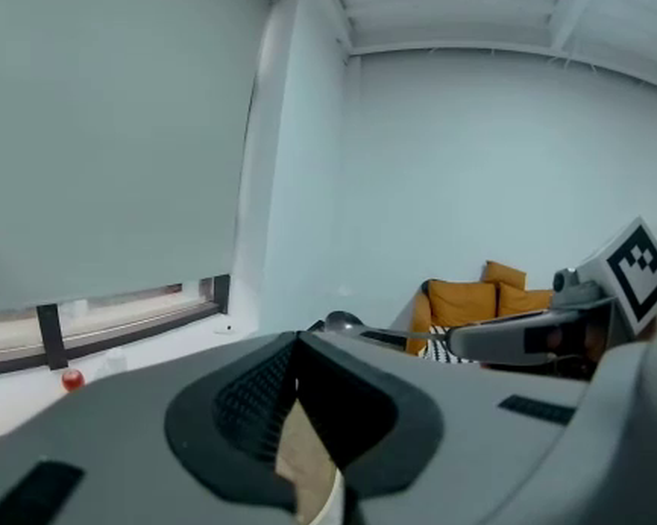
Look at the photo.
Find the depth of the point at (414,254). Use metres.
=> 1.8 m
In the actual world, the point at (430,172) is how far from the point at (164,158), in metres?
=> 1.8 m
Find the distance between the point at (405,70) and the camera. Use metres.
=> 1.6 m
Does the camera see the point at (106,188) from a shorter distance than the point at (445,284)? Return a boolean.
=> True
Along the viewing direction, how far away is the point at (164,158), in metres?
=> 0.7 m
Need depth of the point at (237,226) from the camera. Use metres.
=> 1.2 m
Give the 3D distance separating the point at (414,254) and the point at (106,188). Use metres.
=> 2.0 m
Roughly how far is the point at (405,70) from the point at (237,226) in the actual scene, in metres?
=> 2.0 m
